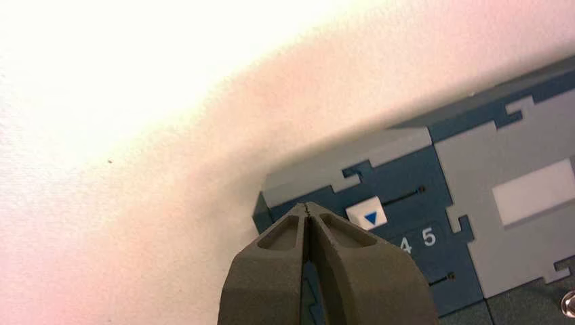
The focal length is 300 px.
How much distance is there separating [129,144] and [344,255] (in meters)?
0.224

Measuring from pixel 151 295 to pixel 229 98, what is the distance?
18.5 cm

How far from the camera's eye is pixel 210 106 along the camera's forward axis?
0.245 metres

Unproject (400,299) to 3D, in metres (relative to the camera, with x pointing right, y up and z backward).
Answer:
(0.027, -0.032, -0.069)

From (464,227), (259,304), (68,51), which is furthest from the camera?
(68,51)

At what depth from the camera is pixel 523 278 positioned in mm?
173

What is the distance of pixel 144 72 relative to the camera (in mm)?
241

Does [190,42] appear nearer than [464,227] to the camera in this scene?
No

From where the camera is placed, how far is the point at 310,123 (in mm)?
248

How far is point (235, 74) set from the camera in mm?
243

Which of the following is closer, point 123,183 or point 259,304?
point 259,304

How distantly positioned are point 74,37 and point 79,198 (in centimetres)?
13.3

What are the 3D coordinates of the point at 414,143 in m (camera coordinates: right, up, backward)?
(0.071, 0.012, -0.164)

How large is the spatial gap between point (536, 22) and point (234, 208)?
0.989 feet

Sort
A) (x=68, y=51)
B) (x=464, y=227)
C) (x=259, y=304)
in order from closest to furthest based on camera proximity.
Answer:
1. (x=259, y=304)
2. (x=464, y=227)
3. (x=68, y=51)

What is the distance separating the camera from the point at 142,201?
24.9 cm

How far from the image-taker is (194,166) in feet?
0.814

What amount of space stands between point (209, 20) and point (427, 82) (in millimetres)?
189

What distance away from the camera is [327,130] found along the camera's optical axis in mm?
249

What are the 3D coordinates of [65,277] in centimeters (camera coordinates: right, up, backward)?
(-19.2, -9.8, -25.2)

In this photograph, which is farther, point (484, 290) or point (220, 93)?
point (220, 93)

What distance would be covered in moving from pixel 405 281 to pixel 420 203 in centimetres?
10.7

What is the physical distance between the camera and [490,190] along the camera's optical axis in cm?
16.8
